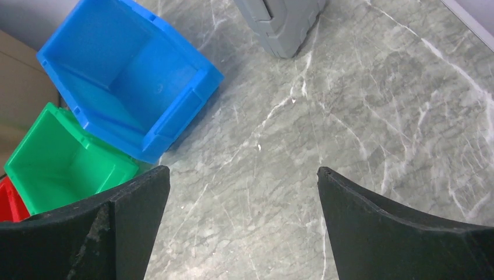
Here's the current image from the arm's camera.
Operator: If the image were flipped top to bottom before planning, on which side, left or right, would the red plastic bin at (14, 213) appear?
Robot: left
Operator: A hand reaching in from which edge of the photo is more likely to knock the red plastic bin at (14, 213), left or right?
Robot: left
